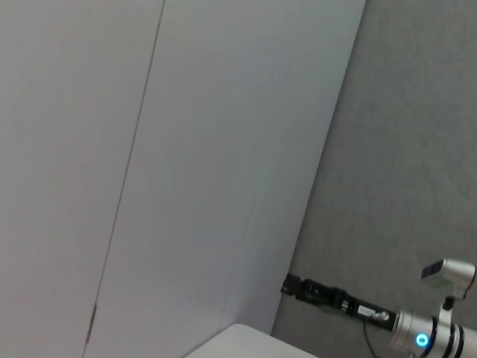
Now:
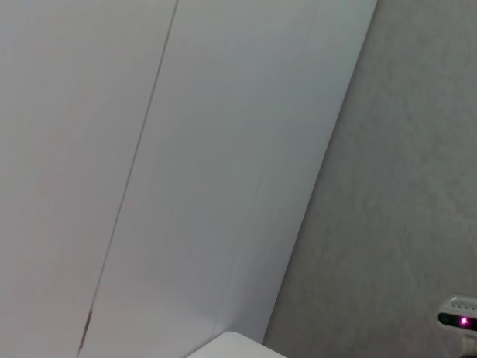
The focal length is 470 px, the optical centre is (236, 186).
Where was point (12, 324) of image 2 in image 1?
[18, 319]
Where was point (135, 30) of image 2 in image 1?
[124, 24]
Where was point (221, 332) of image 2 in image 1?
[228, 324]
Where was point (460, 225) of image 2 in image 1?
[462, 208]
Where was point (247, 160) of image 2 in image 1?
[245, 151]
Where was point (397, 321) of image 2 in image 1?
[404, 307]
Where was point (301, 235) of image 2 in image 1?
[304, 227]
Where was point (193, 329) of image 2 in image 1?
[199, 322]
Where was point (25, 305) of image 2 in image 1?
[29, 300]
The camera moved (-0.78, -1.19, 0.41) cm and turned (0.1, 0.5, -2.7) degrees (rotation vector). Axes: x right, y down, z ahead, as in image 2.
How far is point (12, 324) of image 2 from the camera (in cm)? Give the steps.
In image 1: (18, 319)
Lens distortion: small
Corrected for the turn = (18, 319) rotated by (-0.1, -0.5, 2.7) degrees = (7, 310)
Disparity in y = 310 - 324 = -14 px
Pixels from centre = 310 - 186 = 124 px
Depth = (focal length * move down - pixels from centre * move ahead) / disparity = (470 * (-1.19) - 124 * 0.41) / (-14) = (-559.3 - 50.84) / (-14) = -610.14 / (-14) = 43.6 cm
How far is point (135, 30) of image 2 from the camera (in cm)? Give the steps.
In image 1: (124, 24)
Lens distortion: small
Corrected for the turn = (124, 24) rotated by (-0.1, -0.5, 2.7) degrees = (127, 19)
Disparity in y = 19 - 30 = -11 px
Pixels from centre = 19 - 186 = -167 px
Depth = (focal length * move down - pixels from centre * move ahead) / disparity = (470 * (-1.19) - (-167) * 0.41) / (-11) = (-559.3 - (-68.47)) / (-11) = -490.83 / (-11) = 44.6 cm
